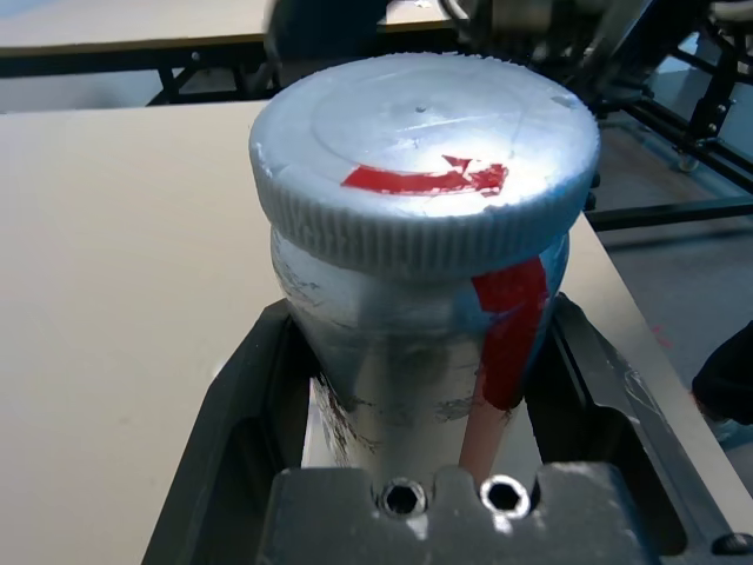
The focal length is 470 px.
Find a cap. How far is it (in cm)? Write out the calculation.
Pixel: (425, 165)
Opposite edges: (253, 166), (594, 166)
Apparent size = 594 − 253 = 341 px
True size ≈ 5.5 cm
Distance from the camera = focal length × true size / apparent size = 470 × 5.5 / 341 = 7.6 cm
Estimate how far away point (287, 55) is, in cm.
14.2
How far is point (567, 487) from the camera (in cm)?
6.3
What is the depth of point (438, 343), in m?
0.08
